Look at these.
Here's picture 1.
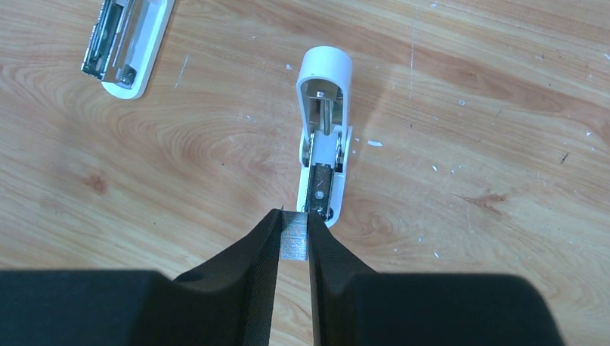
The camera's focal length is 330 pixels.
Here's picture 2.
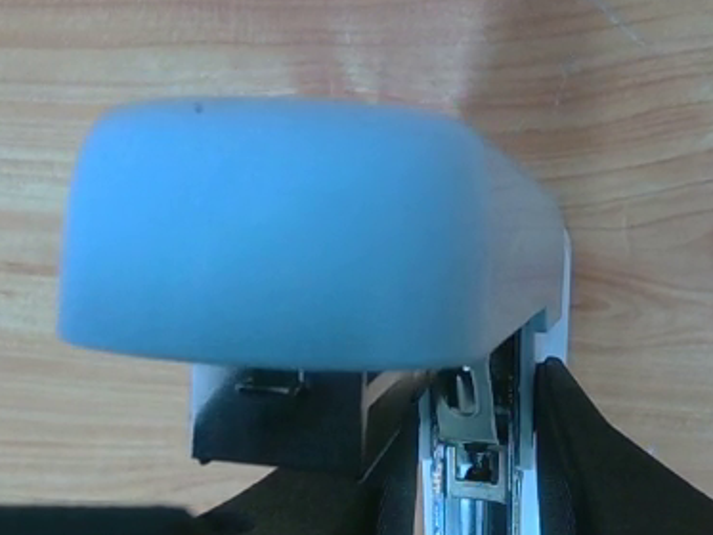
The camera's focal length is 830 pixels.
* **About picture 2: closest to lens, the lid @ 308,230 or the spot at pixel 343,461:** The lid @ 308,230
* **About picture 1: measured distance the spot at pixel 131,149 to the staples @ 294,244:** 15.0 cm
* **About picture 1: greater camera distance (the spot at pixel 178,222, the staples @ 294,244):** The spot at pixel 178,222
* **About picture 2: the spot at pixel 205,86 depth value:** 16.8 cm
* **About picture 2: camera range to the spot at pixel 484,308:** 8.0 cm
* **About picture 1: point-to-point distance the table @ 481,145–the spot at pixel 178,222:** 20.2 cm
